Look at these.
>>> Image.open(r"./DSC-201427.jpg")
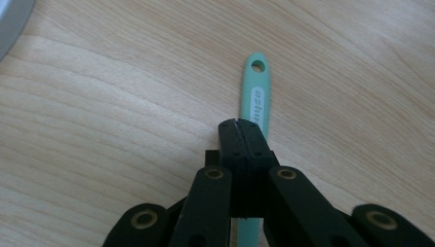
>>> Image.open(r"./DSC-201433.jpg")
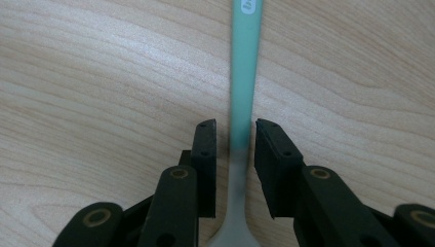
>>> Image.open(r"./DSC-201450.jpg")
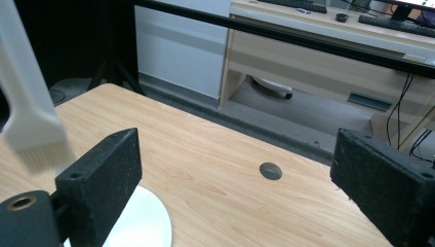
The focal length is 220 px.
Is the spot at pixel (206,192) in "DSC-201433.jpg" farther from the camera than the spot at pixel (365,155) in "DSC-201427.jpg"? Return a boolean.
false
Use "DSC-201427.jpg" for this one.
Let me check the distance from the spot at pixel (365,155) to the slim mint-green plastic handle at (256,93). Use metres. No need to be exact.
about 0.07 m
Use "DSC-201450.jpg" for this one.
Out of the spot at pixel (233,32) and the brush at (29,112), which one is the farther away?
the spot at pixel (233,32)
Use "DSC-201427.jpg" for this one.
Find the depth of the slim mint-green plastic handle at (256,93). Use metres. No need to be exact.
about 0.11 m
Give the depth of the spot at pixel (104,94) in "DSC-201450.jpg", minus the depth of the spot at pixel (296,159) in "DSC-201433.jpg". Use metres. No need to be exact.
0.57 m
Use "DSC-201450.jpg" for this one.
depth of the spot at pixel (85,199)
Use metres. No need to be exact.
about 0.06 m
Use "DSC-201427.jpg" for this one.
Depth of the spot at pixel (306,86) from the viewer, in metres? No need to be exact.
about 0.13 m
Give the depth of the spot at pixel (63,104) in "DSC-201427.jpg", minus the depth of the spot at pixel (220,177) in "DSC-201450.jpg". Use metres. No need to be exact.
-0.34 m
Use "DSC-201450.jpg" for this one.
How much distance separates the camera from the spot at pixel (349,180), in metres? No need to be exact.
about 0.09 m
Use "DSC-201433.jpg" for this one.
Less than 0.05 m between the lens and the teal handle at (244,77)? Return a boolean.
false
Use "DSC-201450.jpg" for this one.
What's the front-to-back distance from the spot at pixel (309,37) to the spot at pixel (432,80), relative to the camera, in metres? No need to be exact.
about 0.15 m
